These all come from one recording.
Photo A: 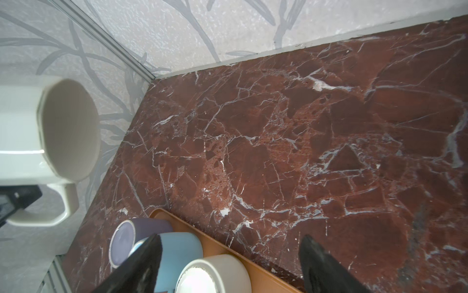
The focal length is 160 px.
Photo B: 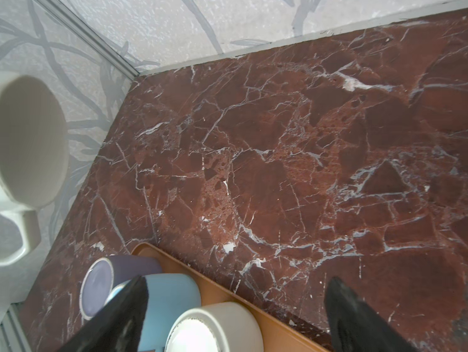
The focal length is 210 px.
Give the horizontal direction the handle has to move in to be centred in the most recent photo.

Right

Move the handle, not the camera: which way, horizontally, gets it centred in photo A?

Right

